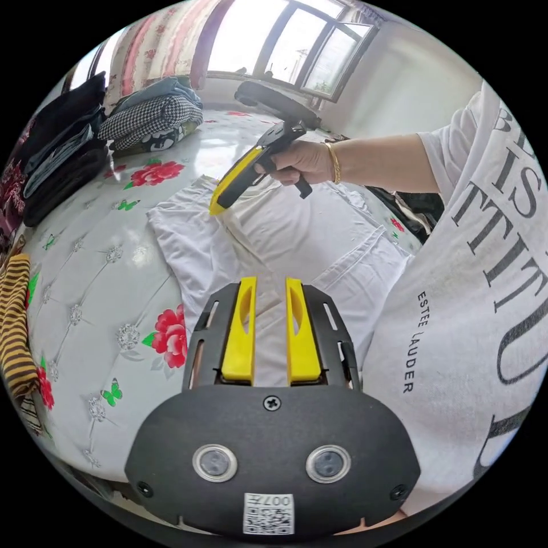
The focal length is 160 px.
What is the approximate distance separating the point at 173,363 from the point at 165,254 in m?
0.147

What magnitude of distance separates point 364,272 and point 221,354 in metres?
0.301

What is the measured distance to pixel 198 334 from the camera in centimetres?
7.4

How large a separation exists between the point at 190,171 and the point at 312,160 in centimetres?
30.4

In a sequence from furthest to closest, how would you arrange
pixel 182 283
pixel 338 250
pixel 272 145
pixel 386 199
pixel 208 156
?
pixel 386 199
pixel 208 156
pixel 338 250
pixel 182 283
pixel 272 145

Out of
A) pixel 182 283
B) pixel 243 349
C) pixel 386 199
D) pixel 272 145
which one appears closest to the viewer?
pixel 243 349

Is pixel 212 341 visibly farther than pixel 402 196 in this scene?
No

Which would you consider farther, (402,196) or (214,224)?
(402,196)

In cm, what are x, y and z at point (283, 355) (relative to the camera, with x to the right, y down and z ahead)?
(1.0, 9.1, 18.0)

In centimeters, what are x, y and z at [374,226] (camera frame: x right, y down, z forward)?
(28.8, -15.4, 40.5)

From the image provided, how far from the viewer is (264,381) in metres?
0.160

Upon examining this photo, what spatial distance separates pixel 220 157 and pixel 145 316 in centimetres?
45.1

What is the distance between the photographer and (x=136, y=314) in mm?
150

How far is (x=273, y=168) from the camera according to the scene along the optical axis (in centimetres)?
16.8

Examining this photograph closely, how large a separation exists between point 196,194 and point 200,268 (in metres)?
0.170

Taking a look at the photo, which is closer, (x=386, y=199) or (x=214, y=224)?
(x=214, y=224)

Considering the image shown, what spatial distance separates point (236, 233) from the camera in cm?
24.5

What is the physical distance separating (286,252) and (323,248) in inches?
3.13

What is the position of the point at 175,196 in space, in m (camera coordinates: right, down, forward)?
(-0.195, -0.160, 0.254)

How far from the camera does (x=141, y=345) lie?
137 mm

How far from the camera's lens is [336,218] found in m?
0.350

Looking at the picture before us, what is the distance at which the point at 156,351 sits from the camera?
0.457ft

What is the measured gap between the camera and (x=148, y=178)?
10.35 inches
